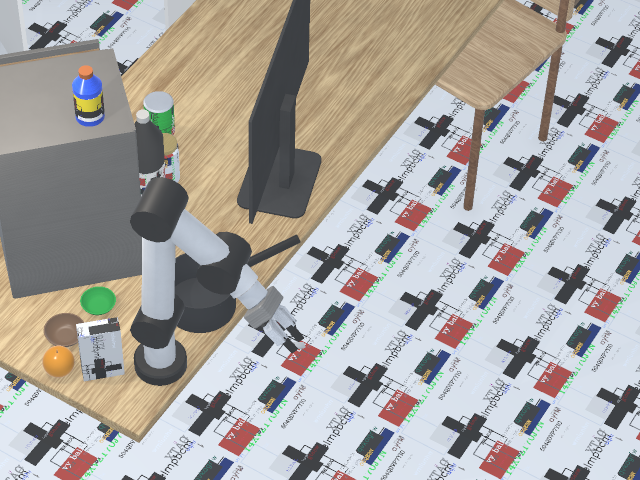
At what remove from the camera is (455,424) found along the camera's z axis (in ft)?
17.11

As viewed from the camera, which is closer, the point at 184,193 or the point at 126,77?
the point at 184,193

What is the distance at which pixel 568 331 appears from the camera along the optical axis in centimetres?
543.2

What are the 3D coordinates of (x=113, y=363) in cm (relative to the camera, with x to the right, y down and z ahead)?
(-46.0, 27.5, 425.9)

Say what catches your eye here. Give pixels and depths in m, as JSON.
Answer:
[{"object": "monitor", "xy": [273, 129], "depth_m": 4.430}, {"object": "bottle", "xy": [88, 98], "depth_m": 4.056}]

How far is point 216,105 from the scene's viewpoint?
190.91 inches

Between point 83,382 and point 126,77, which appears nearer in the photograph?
point 83,382

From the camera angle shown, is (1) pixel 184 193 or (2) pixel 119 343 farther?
(2) pixel 119 343

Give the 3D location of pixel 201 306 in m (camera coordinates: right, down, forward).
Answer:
(-0.274, 0.154, 4.425)

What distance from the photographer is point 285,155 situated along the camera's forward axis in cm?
456.9

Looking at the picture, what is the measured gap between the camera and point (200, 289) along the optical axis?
4457mm

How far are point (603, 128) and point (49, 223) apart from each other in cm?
226.7

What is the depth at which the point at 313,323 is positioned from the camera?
542.9 centimetres

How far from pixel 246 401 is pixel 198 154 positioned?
837 mm

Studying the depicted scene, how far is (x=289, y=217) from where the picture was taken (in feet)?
15.12

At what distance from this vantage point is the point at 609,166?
5847 millimetres

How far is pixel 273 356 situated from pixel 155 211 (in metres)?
1.57

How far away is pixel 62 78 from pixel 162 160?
1.242 ft
